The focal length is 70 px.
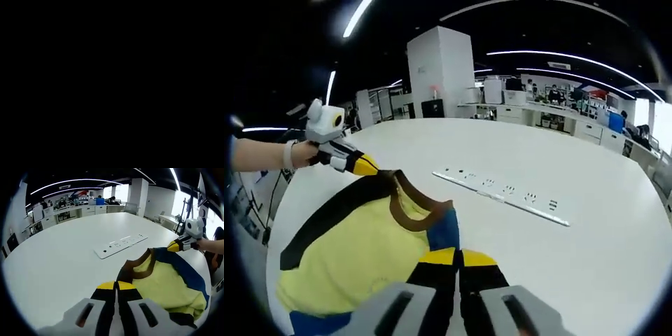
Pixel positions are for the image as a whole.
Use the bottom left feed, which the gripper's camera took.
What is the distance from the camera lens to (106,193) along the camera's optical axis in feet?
16.50

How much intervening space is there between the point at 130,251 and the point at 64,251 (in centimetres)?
25.6

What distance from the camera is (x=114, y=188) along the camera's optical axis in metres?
4.37

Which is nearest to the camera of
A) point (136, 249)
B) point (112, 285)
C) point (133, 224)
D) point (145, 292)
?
point (112, 285)

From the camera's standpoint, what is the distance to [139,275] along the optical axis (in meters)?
0.18

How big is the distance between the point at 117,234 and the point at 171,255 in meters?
0.27

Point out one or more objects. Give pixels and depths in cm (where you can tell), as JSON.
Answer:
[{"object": "brown collar", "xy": [138, 267], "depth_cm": 19.1}, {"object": "white table", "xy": [52, 263]}]

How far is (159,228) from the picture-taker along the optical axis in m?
0.57

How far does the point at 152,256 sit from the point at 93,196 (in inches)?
214.18

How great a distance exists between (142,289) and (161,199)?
5.08m

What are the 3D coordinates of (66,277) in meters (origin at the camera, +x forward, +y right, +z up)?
(0.161, -0.137, -0.075)

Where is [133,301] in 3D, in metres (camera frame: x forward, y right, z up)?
(0.059, 0.018, -0.051)

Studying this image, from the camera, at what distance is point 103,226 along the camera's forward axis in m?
0.44

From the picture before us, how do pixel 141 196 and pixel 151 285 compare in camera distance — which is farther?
pixel 141 196

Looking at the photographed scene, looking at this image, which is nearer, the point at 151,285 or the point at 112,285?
the point at 112,285

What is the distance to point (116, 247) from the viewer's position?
28.5cm

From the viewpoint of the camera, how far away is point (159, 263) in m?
0.22

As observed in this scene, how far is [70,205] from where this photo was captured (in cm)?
377.4
